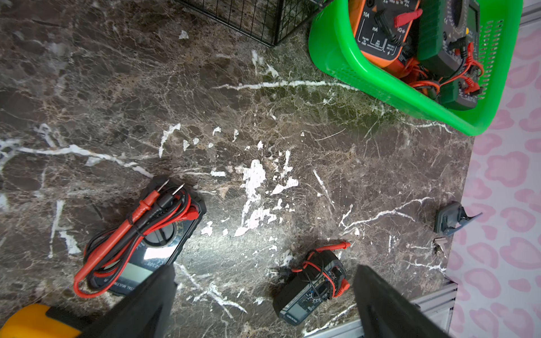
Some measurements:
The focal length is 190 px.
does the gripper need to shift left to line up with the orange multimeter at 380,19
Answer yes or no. no
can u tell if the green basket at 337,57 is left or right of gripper right
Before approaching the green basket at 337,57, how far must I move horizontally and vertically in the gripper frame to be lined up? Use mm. 86mm to the right and 97mm up
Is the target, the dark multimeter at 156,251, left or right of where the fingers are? left
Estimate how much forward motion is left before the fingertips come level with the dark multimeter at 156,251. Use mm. approximately 79mm
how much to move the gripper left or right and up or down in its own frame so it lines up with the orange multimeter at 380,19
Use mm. 123mm to the right and 130mm up
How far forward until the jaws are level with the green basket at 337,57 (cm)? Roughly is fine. approximately 19cm
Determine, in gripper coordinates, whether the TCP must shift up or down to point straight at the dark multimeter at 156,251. down
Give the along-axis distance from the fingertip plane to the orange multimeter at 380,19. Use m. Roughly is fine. approximately 0.18m
